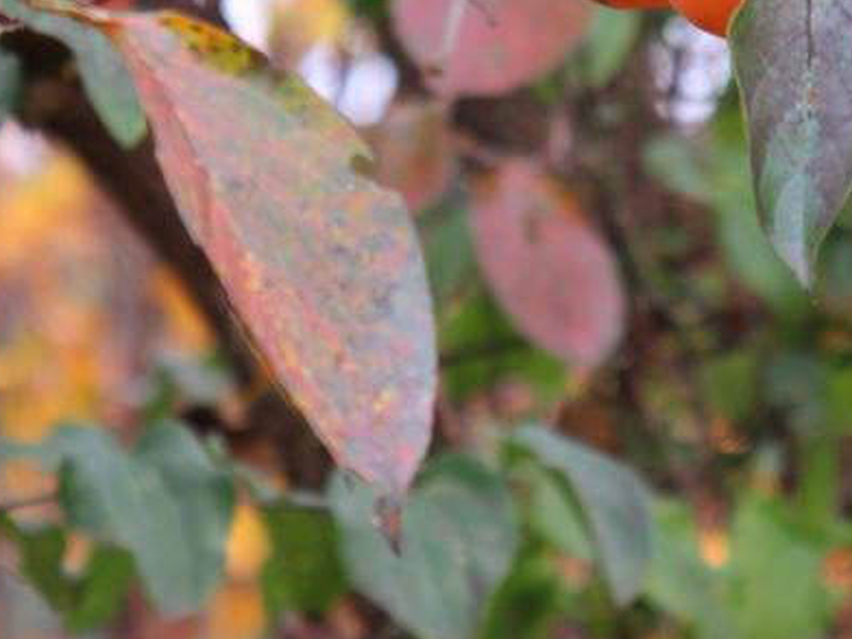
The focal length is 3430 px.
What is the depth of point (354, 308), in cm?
91.7
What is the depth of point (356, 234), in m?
0.924
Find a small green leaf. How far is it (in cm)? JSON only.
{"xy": [818, 66], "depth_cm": 94.2}
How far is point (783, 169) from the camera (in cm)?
94.5
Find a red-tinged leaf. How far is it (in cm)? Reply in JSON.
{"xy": [295, 240], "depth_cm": 91.5}
